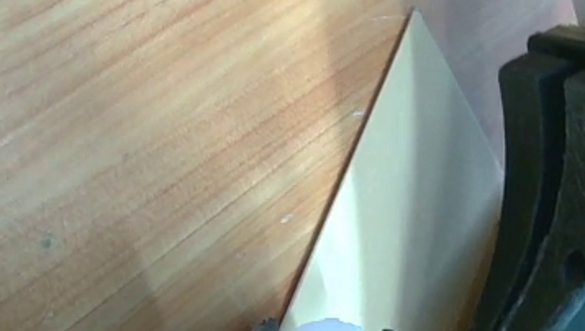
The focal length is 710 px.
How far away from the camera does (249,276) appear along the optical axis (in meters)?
0.143

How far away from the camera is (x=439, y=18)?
19.3cm

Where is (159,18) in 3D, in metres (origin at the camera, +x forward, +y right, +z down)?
(0.117, -0.021, -0.023)

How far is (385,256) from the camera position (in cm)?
18.8

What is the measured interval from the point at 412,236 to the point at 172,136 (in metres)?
0.096

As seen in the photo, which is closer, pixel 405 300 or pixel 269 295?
pixel 269 295

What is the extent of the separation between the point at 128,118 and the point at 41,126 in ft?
0.050

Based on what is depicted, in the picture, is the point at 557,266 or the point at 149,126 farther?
the point at 557,266

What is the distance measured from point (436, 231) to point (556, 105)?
0.192 ft

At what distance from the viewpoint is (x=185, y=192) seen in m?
0.126

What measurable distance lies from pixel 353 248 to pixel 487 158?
0.079 m

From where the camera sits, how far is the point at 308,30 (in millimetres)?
148

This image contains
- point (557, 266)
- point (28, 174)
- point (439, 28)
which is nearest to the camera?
point (28, 174)

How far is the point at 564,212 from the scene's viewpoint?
15.9 centimetres

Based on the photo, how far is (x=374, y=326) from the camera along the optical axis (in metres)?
0.187

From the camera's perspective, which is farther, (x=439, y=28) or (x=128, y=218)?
(x=439, y=28)

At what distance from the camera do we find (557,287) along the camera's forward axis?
0.158 m

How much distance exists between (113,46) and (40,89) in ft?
0.046

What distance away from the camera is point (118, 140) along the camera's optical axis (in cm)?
11.3

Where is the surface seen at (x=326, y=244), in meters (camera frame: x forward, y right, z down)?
(0.164, 0.008, 0.019)

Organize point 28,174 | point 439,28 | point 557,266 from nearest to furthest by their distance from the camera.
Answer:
1. point 28,174
2. point 557,266
3. point 439,28

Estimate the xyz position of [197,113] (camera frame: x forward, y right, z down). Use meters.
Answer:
(0.126, -0.016, -0.009)
